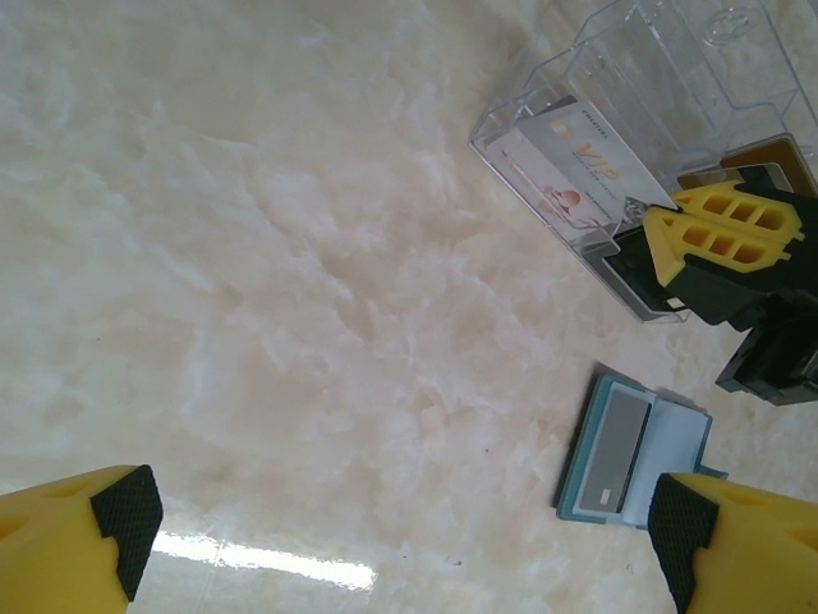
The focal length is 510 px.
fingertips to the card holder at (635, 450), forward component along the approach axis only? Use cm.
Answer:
About 22.0 centimetres, forward only.
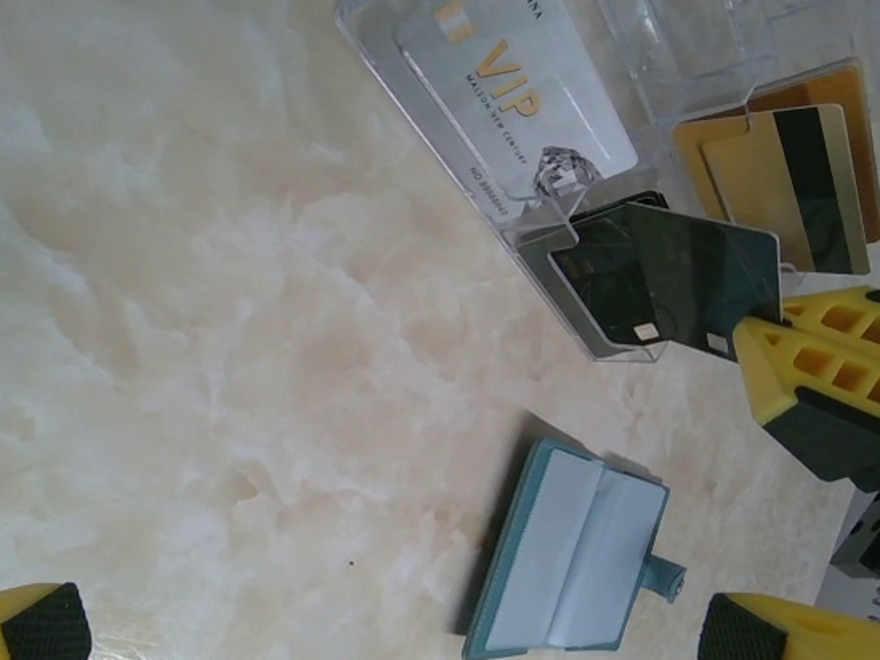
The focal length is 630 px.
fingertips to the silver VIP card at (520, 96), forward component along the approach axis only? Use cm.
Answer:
About 15.2 centimetres, forward only.
